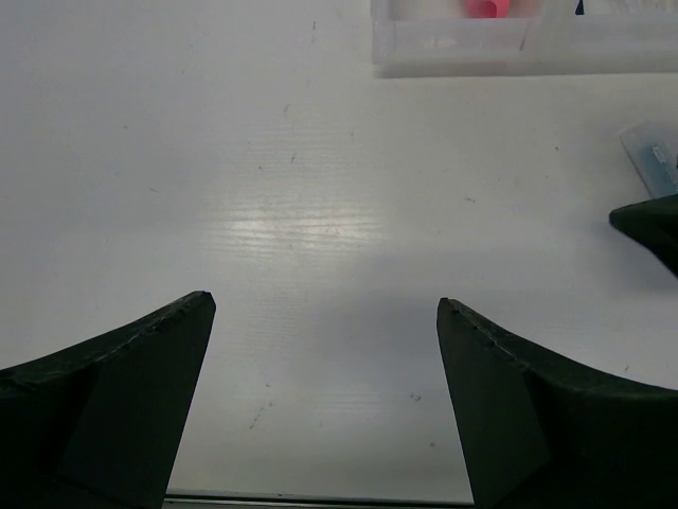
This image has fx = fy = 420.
Q1. From the wrist camera view, is the white translucent tray at [425, 37] on the gripper's left side?
A1. no

Q2. what's the forward distance to the white translucent tray at [425, 37] from the fingertips along the gripper's axis
(in inches)
A2. Around 8.4 in forward.

